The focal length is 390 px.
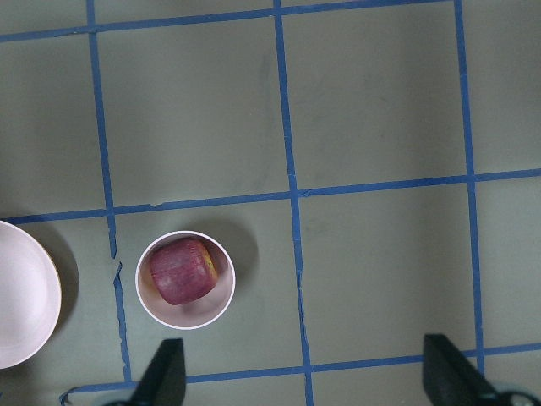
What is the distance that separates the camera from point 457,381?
119 millimetres

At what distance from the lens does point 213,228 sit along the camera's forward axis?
1.704 feet

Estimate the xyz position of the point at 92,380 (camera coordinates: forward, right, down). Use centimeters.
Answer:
(52.7, -24.1, 23.7)

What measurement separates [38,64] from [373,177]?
457mm

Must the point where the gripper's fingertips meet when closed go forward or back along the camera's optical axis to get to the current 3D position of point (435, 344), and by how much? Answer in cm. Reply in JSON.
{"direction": "back", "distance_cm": 2.4}

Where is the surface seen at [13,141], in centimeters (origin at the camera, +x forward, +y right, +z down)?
(50.8, -33.6, -8.2)

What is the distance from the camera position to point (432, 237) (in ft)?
1.707

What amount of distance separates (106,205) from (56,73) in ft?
0.593

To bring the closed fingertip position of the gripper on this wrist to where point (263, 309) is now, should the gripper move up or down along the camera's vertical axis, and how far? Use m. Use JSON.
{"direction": "down", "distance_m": 0.082}

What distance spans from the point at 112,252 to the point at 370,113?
38.4cm

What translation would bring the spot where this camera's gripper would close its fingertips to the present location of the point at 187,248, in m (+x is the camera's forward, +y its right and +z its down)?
(0.316, -0.115, -0.005)

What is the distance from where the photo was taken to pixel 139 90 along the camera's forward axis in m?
0.507

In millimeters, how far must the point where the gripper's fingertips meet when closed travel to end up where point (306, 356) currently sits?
398

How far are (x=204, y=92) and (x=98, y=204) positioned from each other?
201mm

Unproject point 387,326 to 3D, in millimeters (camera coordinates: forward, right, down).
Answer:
(526, 156, 163)

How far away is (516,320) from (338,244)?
0.869 feet

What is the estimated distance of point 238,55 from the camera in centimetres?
50.5

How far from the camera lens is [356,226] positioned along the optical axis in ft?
1.701

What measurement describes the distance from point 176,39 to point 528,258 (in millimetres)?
547

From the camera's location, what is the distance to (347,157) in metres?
0.514

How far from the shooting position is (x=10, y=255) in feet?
1.674

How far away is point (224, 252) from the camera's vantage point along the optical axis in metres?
0.475
